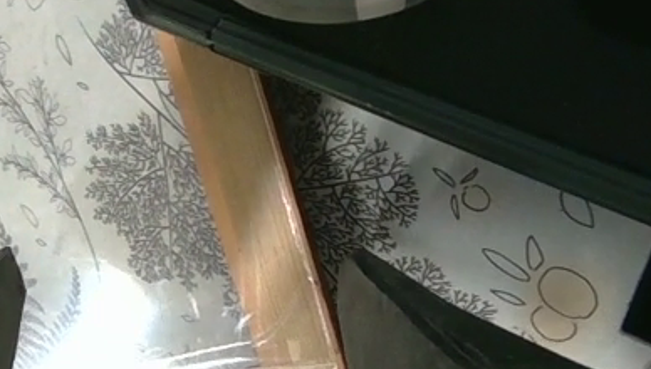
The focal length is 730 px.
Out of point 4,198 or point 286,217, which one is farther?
point 4,198

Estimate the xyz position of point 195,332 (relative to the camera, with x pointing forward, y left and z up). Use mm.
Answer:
(200, 37, -42)

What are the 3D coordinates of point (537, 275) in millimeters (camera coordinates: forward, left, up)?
(152, -40, -18)

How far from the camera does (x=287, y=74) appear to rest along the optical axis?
0.333ft

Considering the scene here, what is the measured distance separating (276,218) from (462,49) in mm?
70

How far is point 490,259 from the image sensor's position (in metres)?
0.155

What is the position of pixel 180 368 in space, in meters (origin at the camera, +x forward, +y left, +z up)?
(0.208, 0.042, -0.053)

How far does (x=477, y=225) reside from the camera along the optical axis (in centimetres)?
15.4

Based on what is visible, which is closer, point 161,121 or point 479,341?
point 479,341

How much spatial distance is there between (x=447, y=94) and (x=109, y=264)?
0.142 metres

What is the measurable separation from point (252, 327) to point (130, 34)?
78mm

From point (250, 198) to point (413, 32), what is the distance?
68 millimetres

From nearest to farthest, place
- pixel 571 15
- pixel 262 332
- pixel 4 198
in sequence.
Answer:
1. pixel 571 15
2. pixel 262 332
3. pixel 4 198

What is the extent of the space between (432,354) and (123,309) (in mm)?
139

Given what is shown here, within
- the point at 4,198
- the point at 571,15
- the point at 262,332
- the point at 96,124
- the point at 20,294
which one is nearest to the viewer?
the point at 571,15

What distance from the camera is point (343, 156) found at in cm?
16.2

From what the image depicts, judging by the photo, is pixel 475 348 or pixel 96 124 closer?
pixel 475 348

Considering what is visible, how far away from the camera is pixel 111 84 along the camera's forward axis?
184 millimetres

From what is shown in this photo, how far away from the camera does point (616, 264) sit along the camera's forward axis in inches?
5.71

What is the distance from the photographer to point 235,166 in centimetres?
15.1

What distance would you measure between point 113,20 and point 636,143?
132 mm

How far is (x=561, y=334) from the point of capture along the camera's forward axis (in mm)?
154

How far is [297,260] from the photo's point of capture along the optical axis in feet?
0.504
